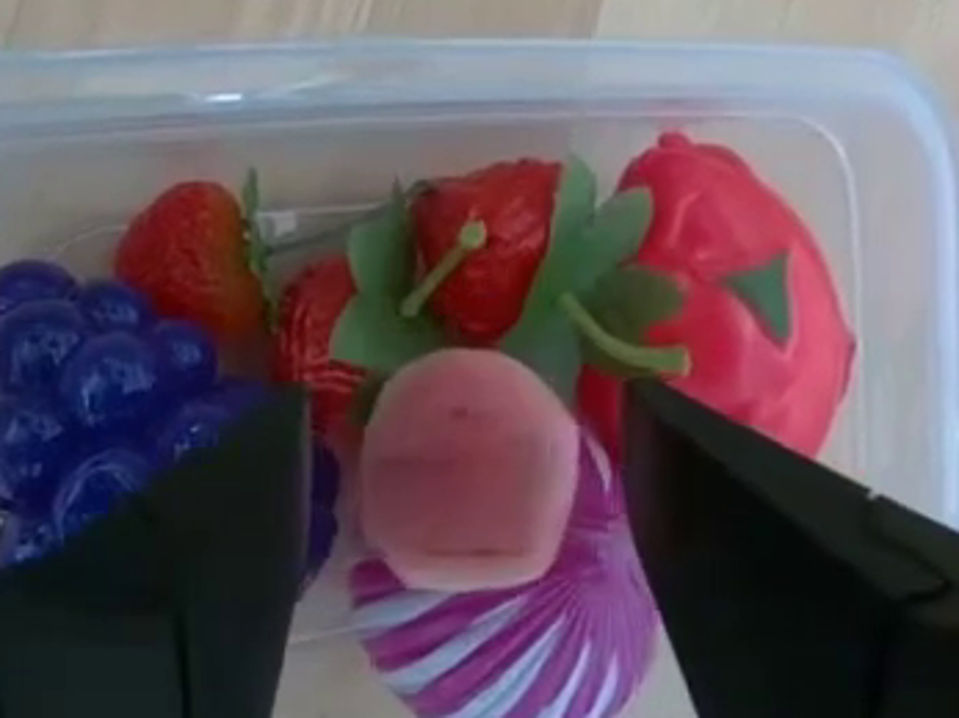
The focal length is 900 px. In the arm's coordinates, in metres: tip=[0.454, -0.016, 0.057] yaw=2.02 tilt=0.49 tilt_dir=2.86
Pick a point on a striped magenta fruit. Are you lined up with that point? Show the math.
Striped magenta fruit: at (498, 633)
Spot straight below the gripper: (445, 410)
Gap right in the image ≈ 0.012 m
Gap up in the image ≈ -0.033 m
Image right, in the arm's axes = (cos(yaw), sin(yaw)) = (cos(2.02), sin(2.02)) = (-0.434, 0.901)
Image up, in the arm's axes = (-sin(yaw), cos(yaw)) = (-0.901, -0.434)
Move = gap right · image right + gap up · image up = 0.012 · (-0.434, 0.901) + (-0.033) · (-0.901, -0.434) = (0.025, 0.025) m
New position = tip + move = (0.454, -0.016) + (0.025, 0.025) = (0.479, 0.009) m
Distance to move = √(0.025² + 0.025²) = 0.035 m
Lined up (within 0.02 m)? 0.035 ≥ 0.02, so no
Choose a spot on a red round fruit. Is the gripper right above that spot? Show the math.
Red round fruit: at (736, 302)
Spot straight below the gripper: (445, 410)
Gap right in the image ≈ 0.053 m
Gap up in the image ≈ 0.013 m
Image right, in the arm's axes = (cos(yaw), sin(yaw)) = (cos(2.02), sin(2.02)) = (-0.434, 0.901)
Image up, in the arm's axes = (-sin(yaw), cos(yaw)) = (-0.901, -0.434)
Move = gap right · image right + gap up · image up = 0.053 · (-0.434, 0.901) + 0.013 · (-0.901, -0.434) = (-0.035, 0.042) m
New position = tip + move = (0.454, -0.016) + (-0.035, 0.042) = (0.419, 0.026) m
Distance to move = √((-0.035)² + 0.042²) = 0.055 m
Lined up (within 0.02 m)? 0.055 ≥ 0.02, so no
